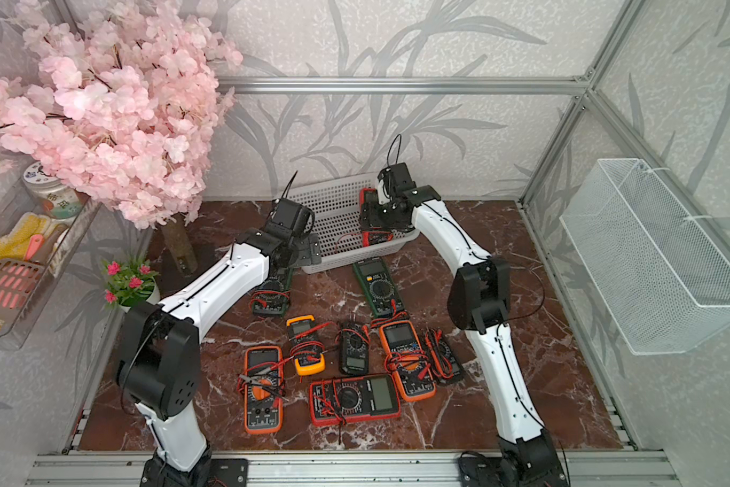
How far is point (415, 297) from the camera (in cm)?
101.2
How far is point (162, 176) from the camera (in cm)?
63.9
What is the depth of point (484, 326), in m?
0.685
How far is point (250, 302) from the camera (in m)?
0.970
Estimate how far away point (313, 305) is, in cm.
100.0
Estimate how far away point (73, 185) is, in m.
0.646
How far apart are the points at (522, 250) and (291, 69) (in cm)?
80.4
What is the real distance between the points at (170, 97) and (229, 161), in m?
0.487
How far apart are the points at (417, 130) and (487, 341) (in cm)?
62.7
